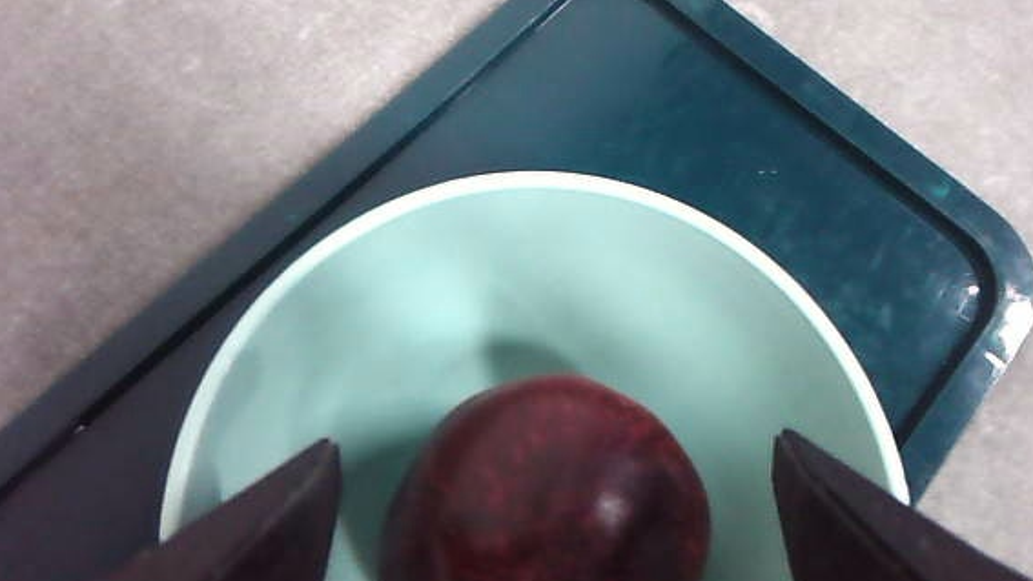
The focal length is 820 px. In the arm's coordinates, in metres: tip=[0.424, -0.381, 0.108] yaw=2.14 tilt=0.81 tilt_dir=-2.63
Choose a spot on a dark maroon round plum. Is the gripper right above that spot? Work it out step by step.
Dark maroon round plum: at (543, 541)
Where the gripper would land: (561, 476)
Gap right in the picture: about -0.002 m
Gap up in the picture: about -0.011 m
Picture right, in the arm's axes = (cos(yaw), sin(yaw)) = (cos(2.14), sin(2.14)) = (-0.539, 0.842)
Picture up, in the arm's axes = (-sin(yaw), cos(yaw)) = (-0.842, -0.539)
Move = gap right * picture right + gap up * picture up = -0.002 * (-0.539, 0.842) + (-0.011) * (-0.842, -0.539) = (0.010, 0.004) m
New position = tip + move = (0.424, -0.381) + (0.010, 0.004) = (0.434, -0.377) m
Distance to move = sqrt(0.010^2 + 0.004^2) = 0.011 m
Lined up (within 0.02 m)? 0.011 < 0.02, so yes
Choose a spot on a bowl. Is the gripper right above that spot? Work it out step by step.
Bowl: at (470, 285)
Where the gripper would land: (561, 476)
Gap right in the picture: about -0.018 m
Gap up in the picture: about 0.047 m
Picture right, in the arm's axes = (cos(yaw), sin(yaw)) = (cos(2.14), sin(2.14)) = (-0.539, 0.842)
Picture up, in the arm's axes = (-sin(yaw), cos(yaw)) = (-0.842, -0.539)
Move = gap right * picture right + gap up * picture up = -0.018 * (-0.539, 0.842) + 0.047 * (-0.842, -0.539) = (-0.030, -0.040) m
New position = tip + move = (0.424, -0.381) + (-0.030, -0.040) = (0.394, -0.421) m
Distance to move = sqrt((-0.030)^2 + (-0.040)^2) = 0.050 m
Lined up (within 0.02 m)? 0.050 >= 0.02, so no
